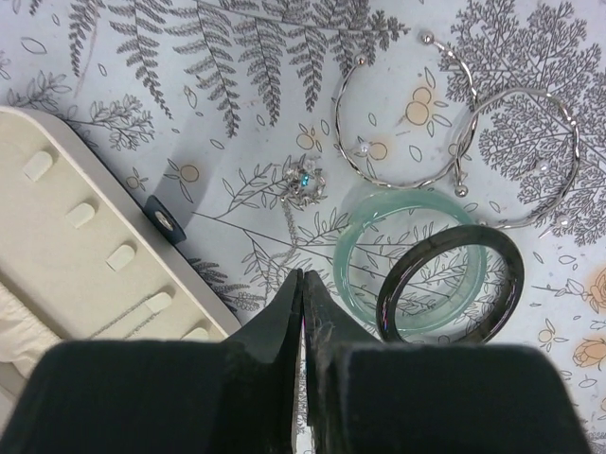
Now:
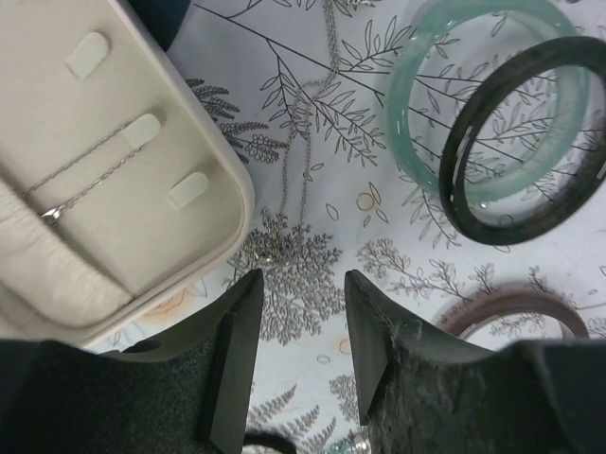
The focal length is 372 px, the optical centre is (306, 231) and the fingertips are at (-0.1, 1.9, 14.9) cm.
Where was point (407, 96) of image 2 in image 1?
[351, 259]
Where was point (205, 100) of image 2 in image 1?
[203, 271]
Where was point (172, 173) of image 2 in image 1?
[183, 327]
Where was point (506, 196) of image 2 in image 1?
[440, 323]
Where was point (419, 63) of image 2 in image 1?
[358, 236]
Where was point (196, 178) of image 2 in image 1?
[199, 331]
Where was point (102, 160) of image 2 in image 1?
[130, 322]
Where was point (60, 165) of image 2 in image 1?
[104, 324]
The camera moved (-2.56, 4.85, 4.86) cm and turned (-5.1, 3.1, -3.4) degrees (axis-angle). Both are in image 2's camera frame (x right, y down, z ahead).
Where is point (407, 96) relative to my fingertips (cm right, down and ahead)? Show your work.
Match in image 1: (351, 259)
Lens distortion: small
Without the rotation = (351, 259) rotated by (5.1, -3.1, 3.4) degrees = (330, 228)
Shift in y = 228 - 96 = 132 px
Pixels from centre = 228 - 231 = -3 px
Depth = (focal length × move down - pixels from centre × move ahead) / shift = (372 × 4.85 - (-3) × 4.86) / 132 = (1804.2 - (-14.58)) / 132 = 1818.78 / 132 = 13.8 cm
Right of the camera = (x - centre x) × depth / focal length = (407 - 306) × 13.8 / 372 = 3.7 cm
Down from the camera = (y - centre y) × depth / focal length = (96 - 231) × 13.8 / 372 = -5.0 cm
Offset = (right, down, depth) - fingertips = (3.7, -5.0, 13.8) - (-0.1, 1.9, 14.9) = (3.8, -6.9, -1.1) cm
Would the fingertips close on that exact spot? no
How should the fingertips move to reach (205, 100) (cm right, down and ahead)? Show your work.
Match in image 1: (203, 271)
Lens distortion: small
Without the rotation = (203, 271) rotated by (5.1, -3.1, 3.4) degrees = (180, 231)
Shift in y = 231 - 100 = 131 px
Pixels from centre = 231 - 231 = 0 px
Depth = (focal length × move down - pixels from centre × move ahead) / shift = (372 × 4.85 - 0 × 4.86) / 131 = (1804.2 - 0) / 131 = 1804.2 / 131 = 13.8 cm
Right of the camera = (x - centre x) × depth / focal length = (205 - 306) × 13.8 / 372 = -3.7 cm
Down from the camera = (y - centre y) × depth / focal length = (100 - 231) × 13.8 / 372 = -4.9 cm
Offset = (right, down, depth) - fingertips = (-3.7, -4.9, 13.8) - (-0.1, 1.9, 14.9) = (-3.6, -6.8, -1.1) cm
Would the fingertips close on that exact spot? no
